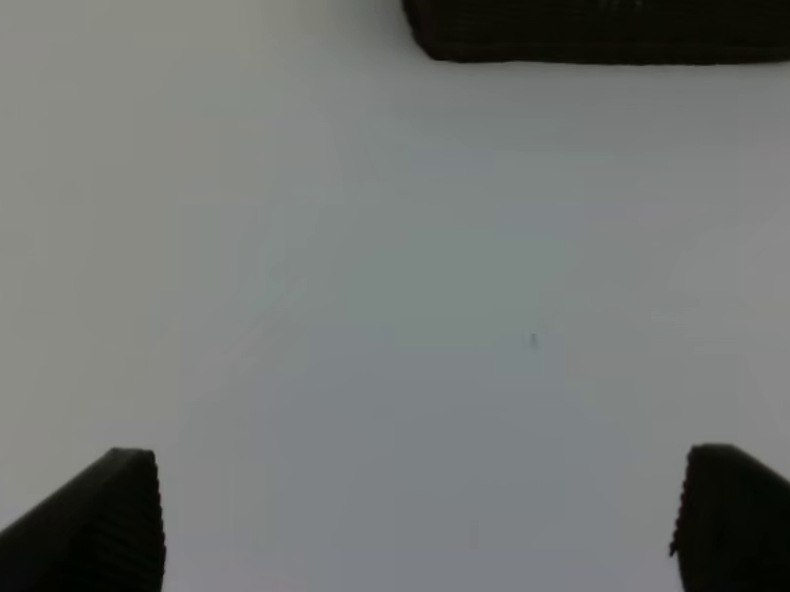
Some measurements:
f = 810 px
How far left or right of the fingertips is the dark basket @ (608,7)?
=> right by 11.3 cm
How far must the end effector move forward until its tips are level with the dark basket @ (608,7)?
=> 36.7 cm
